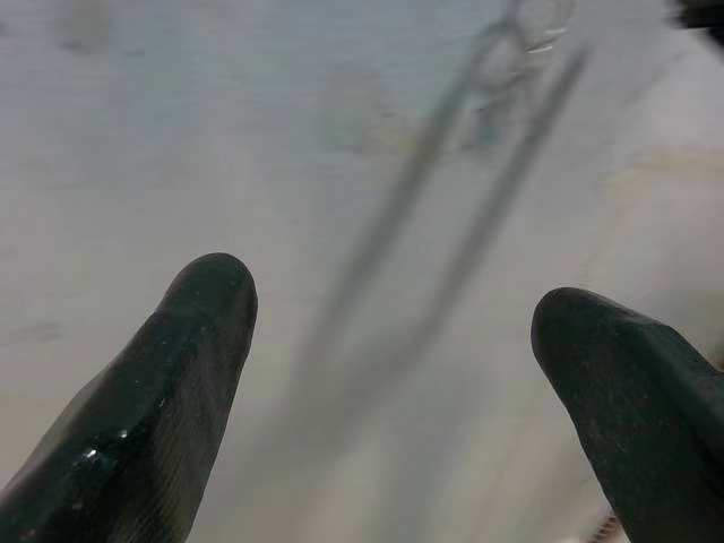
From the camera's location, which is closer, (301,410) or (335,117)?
(335,117)

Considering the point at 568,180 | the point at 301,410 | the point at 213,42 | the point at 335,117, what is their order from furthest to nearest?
the point at 301,410, the point at 568,180, the point at 335,117, the point at 213,42

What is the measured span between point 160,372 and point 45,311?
0.296 meters

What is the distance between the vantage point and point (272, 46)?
0.248 meters

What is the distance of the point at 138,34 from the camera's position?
0.228m

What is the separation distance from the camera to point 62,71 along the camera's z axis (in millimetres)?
229

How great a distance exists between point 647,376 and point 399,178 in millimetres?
261

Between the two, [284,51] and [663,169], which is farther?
[663,169]

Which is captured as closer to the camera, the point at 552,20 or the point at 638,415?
the point at 638,415

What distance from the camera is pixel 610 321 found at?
0.081 metres

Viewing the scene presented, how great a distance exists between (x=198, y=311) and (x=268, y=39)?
0.217m

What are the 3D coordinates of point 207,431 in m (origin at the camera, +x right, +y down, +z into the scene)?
(-0.026, 0.025, 0.074)

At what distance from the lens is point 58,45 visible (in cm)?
22.2

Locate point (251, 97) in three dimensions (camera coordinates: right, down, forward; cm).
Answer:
(-6.6, -10.0, 26.0)

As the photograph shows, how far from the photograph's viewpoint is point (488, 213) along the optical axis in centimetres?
35.5

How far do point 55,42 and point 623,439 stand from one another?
279 mm

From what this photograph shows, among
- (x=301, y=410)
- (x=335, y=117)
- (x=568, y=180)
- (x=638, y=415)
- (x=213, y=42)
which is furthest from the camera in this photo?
(x=301, y=410)

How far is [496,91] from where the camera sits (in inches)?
11.79

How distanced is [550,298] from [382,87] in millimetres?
213

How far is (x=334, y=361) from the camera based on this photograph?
0.400 m

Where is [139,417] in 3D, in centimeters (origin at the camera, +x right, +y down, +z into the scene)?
(-2.8, 1.8, 5.7)

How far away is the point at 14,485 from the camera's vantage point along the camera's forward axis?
5.4cm
